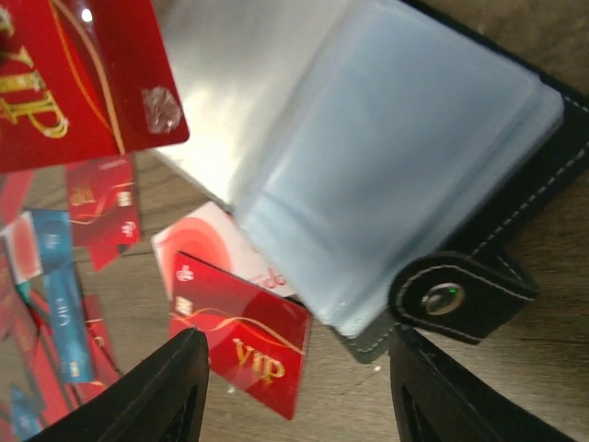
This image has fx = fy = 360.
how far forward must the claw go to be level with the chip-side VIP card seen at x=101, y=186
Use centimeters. 14.3cm
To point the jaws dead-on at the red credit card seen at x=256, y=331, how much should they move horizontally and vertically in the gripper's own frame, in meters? 0.019m left, then 0.043m down
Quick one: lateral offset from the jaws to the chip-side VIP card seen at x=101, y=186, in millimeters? 126mm left
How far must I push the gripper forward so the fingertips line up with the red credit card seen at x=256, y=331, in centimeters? 5.4cm
